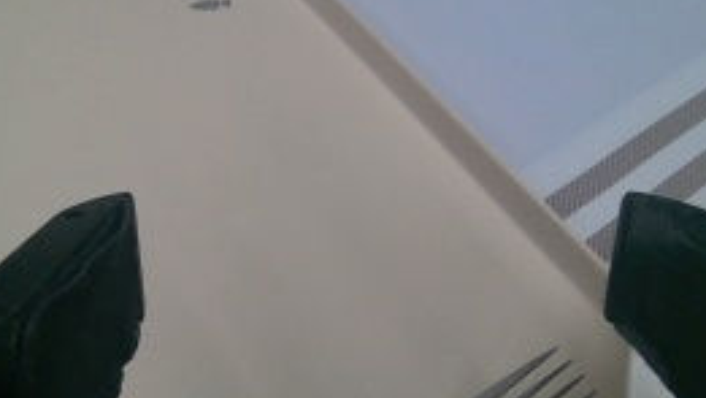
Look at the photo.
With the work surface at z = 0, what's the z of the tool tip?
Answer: The drop is 104 mm.
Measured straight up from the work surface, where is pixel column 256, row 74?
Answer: Its height is 0 mm.
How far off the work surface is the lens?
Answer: It's 201 mm up.
